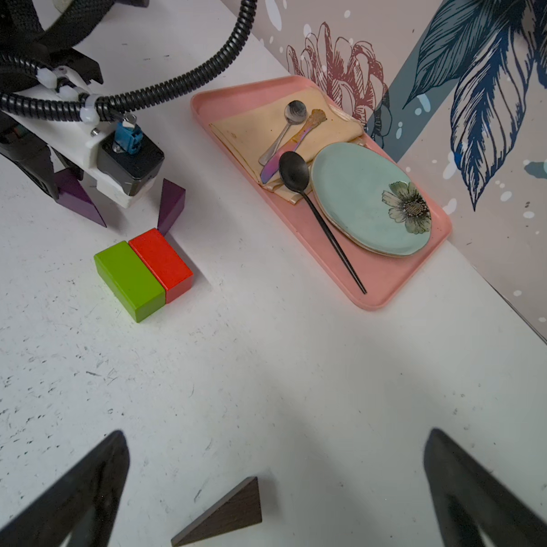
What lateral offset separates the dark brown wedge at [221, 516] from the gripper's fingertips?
4.0 cm left, roughly.

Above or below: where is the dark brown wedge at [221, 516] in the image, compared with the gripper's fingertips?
In the image, the dark brown wedge at [221, 516] is below the gripper's fingertips.

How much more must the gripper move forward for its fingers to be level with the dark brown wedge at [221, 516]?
About 5.4 cm.

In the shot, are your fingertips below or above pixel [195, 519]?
In the shot, the fingertips are above pixel [195, 519].

